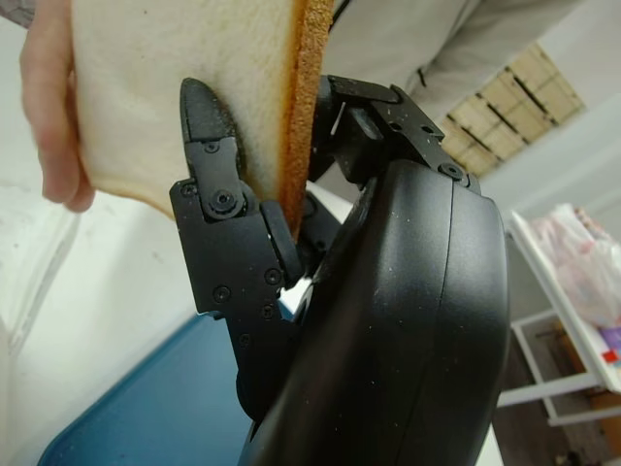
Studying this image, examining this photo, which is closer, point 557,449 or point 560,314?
point 560,314

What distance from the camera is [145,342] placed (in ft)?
0.818

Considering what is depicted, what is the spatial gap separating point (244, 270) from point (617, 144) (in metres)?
4.491

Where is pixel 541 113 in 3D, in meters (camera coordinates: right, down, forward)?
(2.526, -1.199, 2.997)

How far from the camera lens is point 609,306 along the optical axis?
103.7cm

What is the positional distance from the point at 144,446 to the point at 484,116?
12.976 ft

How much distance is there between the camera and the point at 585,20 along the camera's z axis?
270.5 cm

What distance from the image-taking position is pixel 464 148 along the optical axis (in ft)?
11.314

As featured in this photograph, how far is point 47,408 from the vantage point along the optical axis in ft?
0.625

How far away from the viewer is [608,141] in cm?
294.5

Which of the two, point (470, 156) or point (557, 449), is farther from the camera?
point (470, 156)

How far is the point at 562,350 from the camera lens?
227.5cm

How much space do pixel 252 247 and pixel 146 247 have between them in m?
0.272

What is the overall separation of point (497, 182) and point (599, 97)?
123.4 centimetres

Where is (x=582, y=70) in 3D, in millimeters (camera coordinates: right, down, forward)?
(2888, -1609, 2866)

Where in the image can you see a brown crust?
[302,88]

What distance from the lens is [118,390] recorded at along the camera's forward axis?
0.218 metres

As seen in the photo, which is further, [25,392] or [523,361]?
[523,361]
